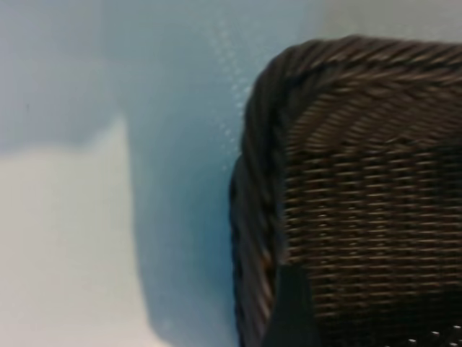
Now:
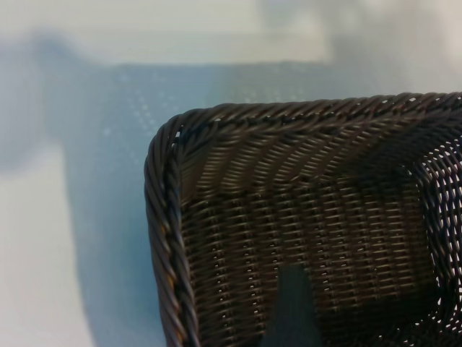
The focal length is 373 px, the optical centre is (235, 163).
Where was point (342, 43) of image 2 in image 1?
out of view
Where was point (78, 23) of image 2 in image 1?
out of view
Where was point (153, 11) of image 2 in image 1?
out of view
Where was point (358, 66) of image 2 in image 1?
out of view
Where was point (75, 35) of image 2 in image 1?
out of view
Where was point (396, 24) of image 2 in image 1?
out of view
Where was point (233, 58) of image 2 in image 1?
out of view
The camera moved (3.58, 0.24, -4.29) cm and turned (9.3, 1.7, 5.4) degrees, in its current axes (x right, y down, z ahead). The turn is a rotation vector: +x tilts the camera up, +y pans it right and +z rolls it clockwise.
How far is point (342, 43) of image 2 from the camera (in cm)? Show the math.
In image 1: out of view, so can't triangulate
Depth ≈ 27.8 cm
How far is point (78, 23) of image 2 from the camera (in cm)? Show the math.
In image 1: out of view, so can't triangulate
Depth ≈ 21.7 cm
